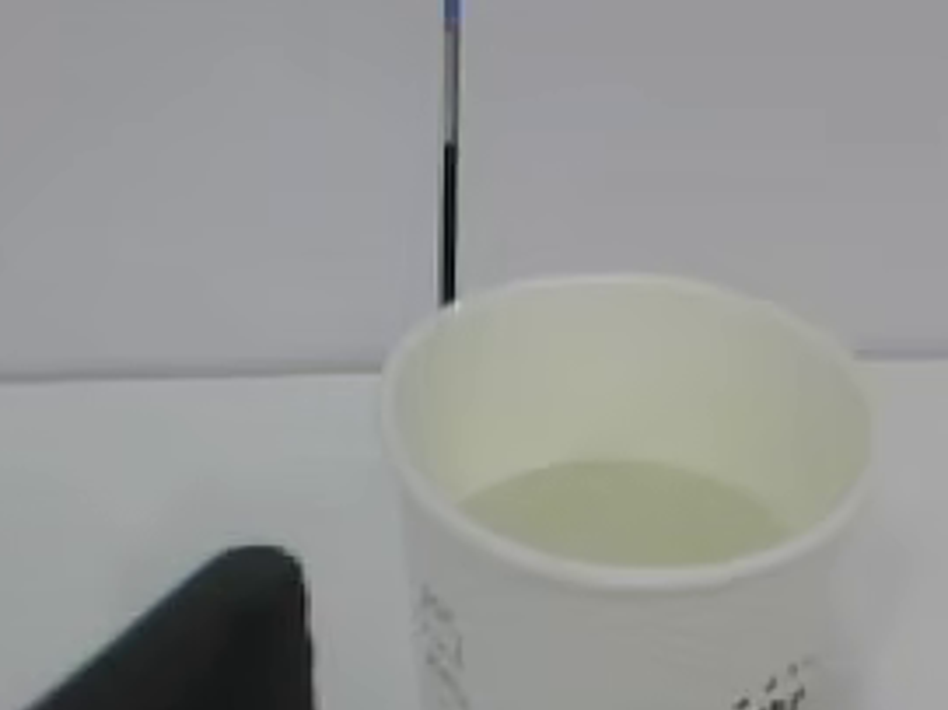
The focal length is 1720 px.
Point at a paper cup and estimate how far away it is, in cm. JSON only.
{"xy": [610, 704], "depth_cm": 26.2}
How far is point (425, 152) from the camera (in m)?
0.48
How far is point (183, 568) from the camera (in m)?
0.42
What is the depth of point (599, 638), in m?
0.25
